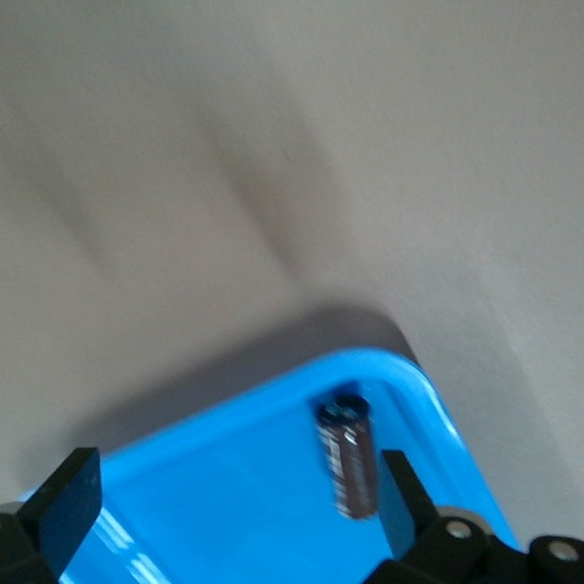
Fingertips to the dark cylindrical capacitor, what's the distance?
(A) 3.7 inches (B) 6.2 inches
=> (A)
